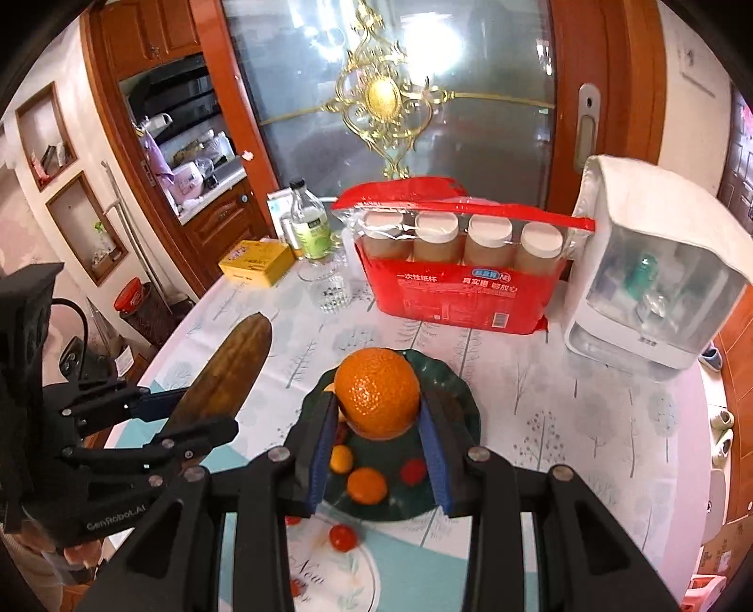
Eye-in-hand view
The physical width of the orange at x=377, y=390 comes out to 33 millimetres.
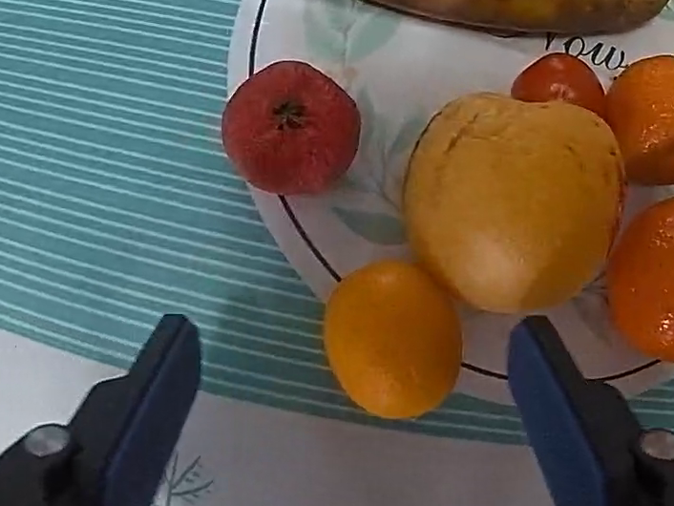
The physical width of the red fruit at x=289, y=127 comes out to 33 millimetres.
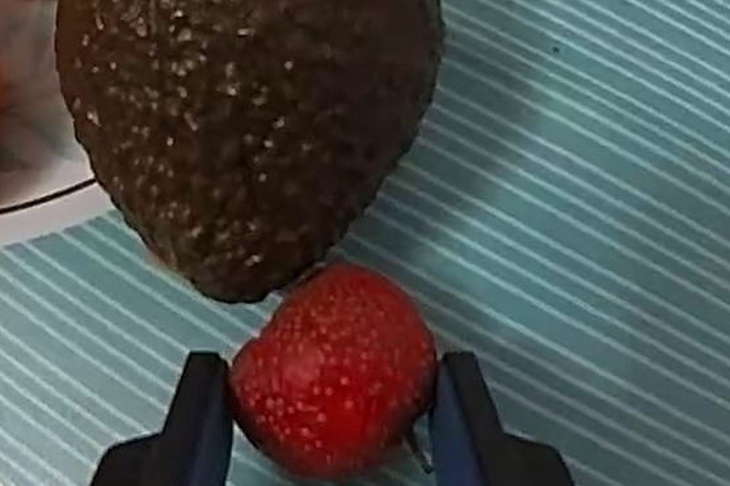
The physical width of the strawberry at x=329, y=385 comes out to 26 millimetres.
